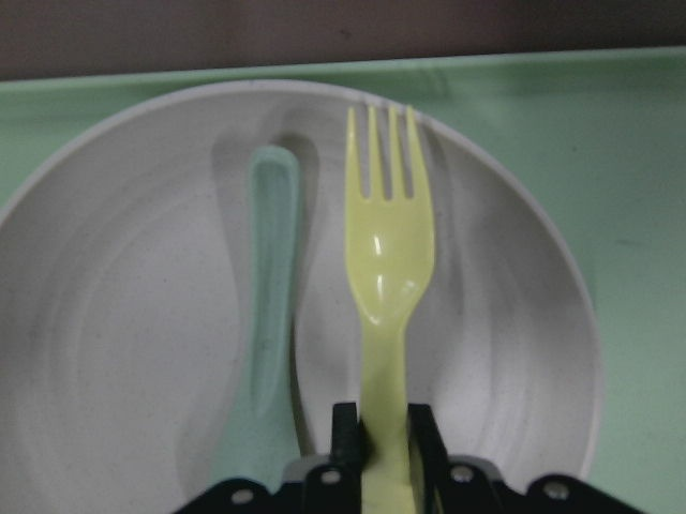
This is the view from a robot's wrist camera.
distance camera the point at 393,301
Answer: 5.8 in
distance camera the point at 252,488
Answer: 4.2 in
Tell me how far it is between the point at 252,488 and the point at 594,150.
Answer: 5.9 in
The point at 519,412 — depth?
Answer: 7.1 in
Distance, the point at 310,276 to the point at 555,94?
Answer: 4.0 in
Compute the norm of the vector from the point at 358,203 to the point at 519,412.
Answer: 3.9 in
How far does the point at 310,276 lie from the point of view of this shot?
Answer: 6.6 in
